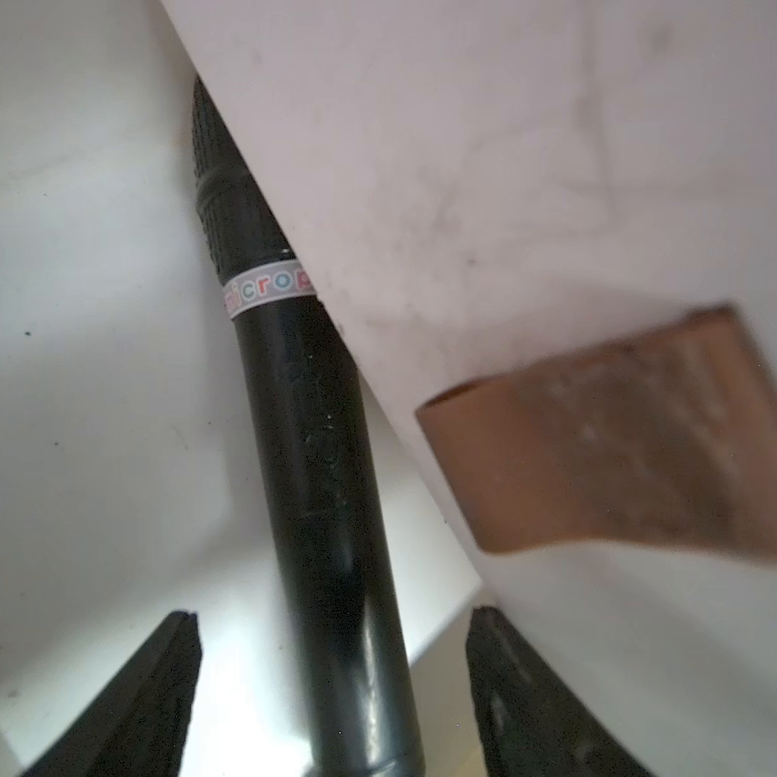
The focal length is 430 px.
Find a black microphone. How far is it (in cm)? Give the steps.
Location: (304, 392)
Endpoints: (257, 440), (363, 417)
Size in pixels = √((363 − 257)² + (440 − 417)²) = 108 px
Physical size ≈ 2.9 cm
Distance from the camera = focal length × physical size ÷ size in pixels = 430 × 2.9 ÷ 108 = 11.5 cm
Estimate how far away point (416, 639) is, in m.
0.152
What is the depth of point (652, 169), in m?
0.042
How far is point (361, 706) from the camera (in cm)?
11.3
